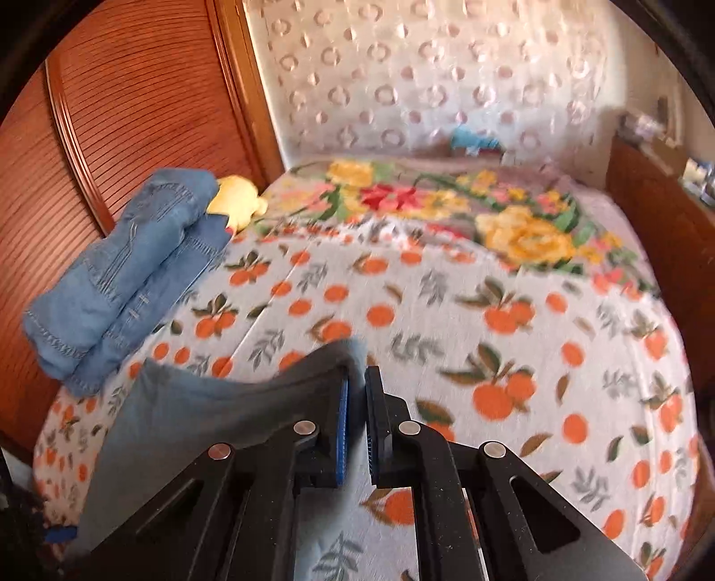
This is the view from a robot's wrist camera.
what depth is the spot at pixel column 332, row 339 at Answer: 20.0 centimeters
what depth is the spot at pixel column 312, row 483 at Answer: 6.0 centimeters
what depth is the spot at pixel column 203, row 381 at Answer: 16.5 centimeters
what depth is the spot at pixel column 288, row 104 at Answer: 157.0 centimeters
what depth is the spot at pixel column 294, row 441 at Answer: 6.9 centimeters
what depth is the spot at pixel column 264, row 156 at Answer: 108.9 centimeters
